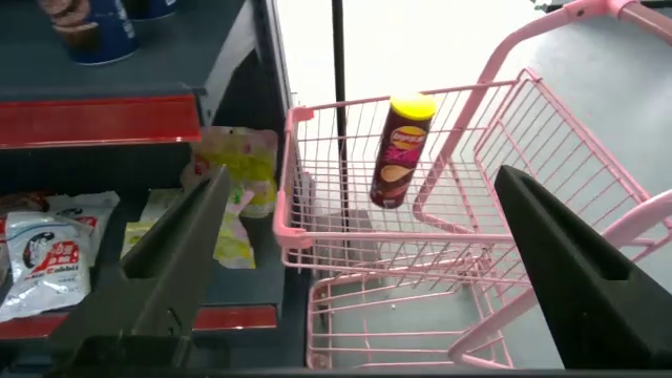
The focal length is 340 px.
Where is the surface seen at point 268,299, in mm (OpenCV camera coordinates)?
(-116, 188, 593)

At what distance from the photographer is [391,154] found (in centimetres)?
55.0

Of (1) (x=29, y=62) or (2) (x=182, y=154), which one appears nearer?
(1) (x=29, y=62)

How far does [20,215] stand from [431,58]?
2254 mm

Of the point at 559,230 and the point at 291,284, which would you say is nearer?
the point at 559,230

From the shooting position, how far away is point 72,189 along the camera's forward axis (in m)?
0.76

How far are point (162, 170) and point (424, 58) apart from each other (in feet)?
6.62

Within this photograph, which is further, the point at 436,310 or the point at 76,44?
the point at 436,310

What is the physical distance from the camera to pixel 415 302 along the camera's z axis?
1.05 m

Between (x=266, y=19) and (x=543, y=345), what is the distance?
3.636ft

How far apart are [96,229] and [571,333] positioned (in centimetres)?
79.7

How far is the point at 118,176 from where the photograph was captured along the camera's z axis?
73.7 centimetres

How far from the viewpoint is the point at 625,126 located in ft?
5.75

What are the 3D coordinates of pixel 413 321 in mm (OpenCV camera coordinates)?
(226, 382, 1002)

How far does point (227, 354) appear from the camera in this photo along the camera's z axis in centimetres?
89.1

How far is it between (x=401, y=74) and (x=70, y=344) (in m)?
2.29

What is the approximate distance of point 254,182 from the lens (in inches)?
25.64

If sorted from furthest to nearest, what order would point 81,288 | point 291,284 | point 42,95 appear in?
point 291,284 > point 81,288 > point 42,95

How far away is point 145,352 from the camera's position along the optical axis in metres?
0.06

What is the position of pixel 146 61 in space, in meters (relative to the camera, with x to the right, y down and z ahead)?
(-0.185, -0.127, 0.333)

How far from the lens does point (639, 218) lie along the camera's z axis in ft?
1.13

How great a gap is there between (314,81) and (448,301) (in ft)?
5.13

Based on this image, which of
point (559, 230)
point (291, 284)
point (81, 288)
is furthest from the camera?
point (291, 284)
